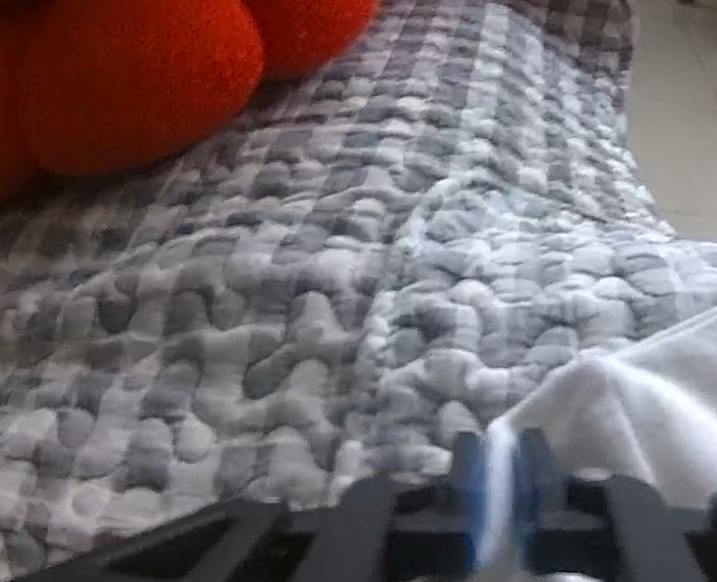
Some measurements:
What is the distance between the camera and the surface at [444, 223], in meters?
Somewhere near 0.259 meters.

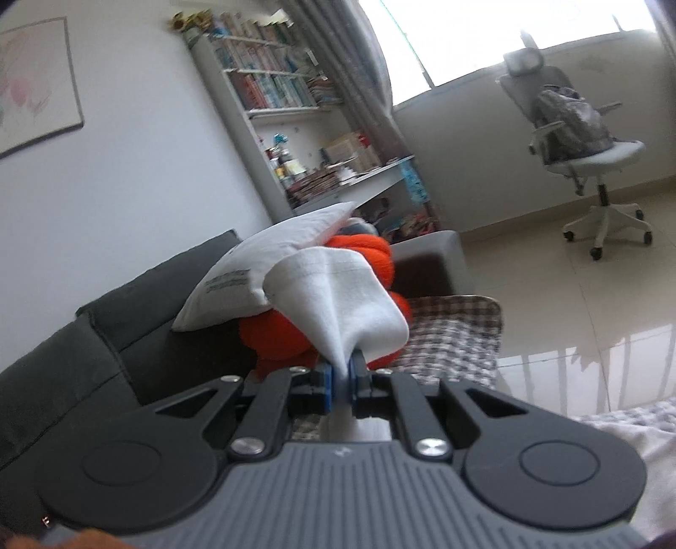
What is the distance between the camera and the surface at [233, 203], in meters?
Somewhere near 1.275 meters.

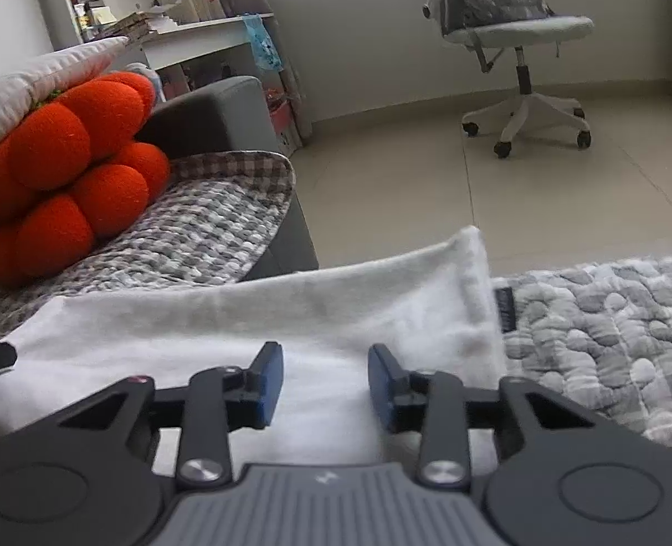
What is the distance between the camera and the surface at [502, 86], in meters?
Somewhere near 1.835 meters.

